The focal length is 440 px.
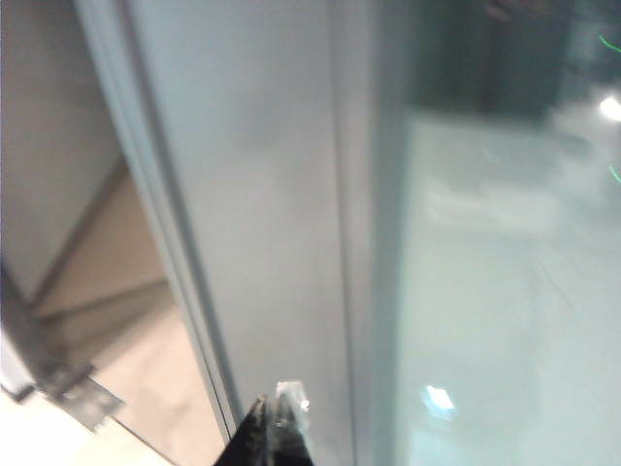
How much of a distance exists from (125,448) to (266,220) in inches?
37.39

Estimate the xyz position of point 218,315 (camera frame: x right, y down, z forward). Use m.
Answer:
(-0.137, 0.117, 0.621)

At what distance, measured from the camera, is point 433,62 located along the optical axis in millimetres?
334

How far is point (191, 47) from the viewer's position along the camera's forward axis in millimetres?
415

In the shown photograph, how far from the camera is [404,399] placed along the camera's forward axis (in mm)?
523

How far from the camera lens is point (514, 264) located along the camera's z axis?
1.189ft

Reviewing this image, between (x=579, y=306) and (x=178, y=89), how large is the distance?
16.32 inches

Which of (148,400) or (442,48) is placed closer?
(442,48)

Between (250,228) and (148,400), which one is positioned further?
(148,400)

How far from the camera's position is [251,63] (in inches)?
15.39

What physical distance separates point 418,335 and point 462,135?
0.703 feet

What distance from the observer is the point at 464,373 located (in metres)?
0.448

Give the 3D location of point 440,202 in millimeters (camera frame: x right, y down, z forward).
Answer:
(105, -25, 375)

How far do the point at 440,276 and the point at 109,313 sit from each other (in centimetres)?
158.2

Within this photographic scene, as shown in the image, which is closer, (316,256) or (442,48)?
(442,48)

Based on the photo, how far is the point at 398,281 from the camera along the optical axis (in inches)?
17.16

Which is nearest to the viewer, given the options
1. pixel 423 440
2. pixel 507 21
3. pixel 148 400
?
pixel 507 21

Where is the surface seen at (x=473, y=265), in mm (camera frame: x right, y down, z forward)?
(136, 29, 384)

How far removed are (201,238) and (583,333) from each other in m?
0.414

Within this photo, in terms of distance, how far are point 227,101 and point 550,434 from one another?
44.5 cm

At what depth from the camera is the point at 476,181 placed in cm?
35.2

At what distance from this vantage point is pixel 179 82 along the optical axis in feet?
1.457

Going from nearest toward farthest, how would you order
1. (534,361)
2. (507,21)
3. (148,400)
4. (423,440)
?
(507,21), (534,361), (423,440), (148,400)
